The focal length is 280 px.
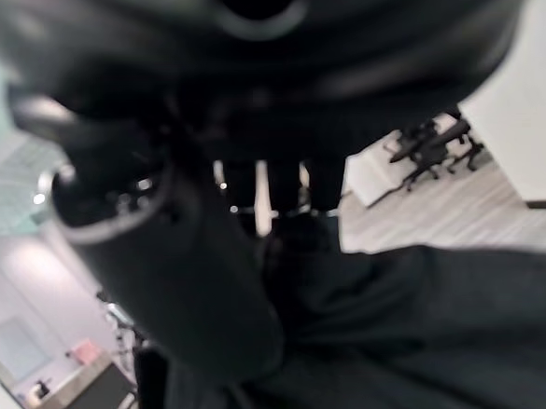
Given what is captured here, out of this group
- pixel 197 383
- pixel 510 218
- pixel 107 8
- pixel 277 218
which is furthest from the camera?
pixel 510 218

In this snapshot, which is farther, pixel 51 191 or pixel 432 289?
pixel 432 289

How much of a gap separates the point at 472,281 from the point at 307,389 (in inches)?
3.40

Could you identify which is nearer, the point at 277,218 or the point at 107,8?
the point at 107,8

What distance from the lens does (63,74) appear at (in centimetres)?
6.4

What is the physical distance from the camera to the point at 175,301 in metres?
0.08

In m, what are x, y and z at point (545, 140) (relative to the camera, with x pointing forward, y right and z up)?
(1.187, 1.177, 0.278)

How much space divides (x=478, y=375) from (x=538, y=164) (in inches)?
67.68

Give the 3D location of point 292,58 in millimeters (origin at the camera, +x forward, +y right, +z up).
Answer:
(63, 4, 32)

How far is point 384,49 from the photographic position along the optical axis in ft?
0.20

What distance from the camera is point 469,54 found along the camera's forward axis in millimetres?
64

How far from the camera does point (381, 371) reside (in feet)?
0.29

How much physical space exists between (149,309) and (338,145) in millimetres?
72

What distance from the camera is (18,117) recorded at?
7.0 cm

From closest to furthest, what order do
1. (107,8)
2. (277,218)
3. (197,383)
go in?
(107,8), (197,383), (277,218)

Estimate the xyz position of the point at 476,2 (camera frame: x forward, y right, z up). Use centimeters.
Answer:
(6.0, 4.3, 4.3)

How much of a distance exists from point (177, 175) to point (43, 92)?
0.110 ft

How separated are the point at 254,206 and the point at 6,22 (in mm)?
88

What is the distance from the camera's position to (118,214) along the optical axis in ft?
0.23

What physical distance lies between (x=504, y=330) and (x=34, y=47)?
16.3cm

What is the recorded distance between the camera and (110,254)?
0.07m

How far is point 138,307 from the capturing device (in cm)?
7.7
